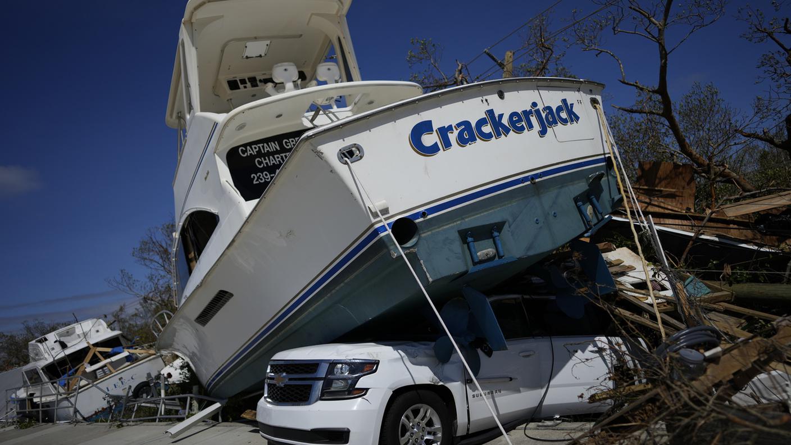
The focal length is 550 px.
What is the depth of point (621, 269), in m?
7.227
